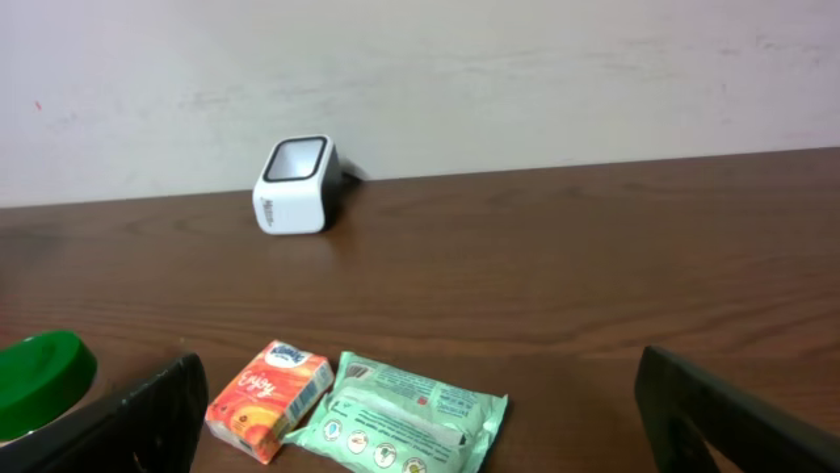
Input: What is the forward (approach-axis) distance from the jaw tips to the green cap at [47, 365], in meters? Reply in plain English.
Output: Along the gripper's pointing direction, the green cap at [47, 365] lies ahead of the fingertips by 0.124 meters.
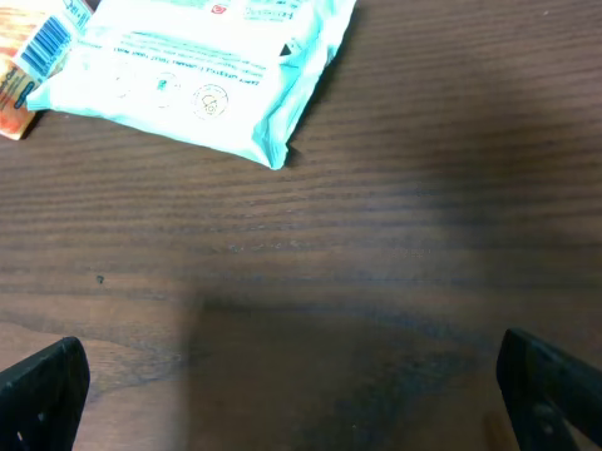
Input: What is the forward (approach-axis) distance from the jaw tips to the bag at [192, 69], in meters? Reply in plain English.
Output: Along the gripper's pointing direction, the bag at [192, 69] lies ahead of the fingertips by 0.079 meters.
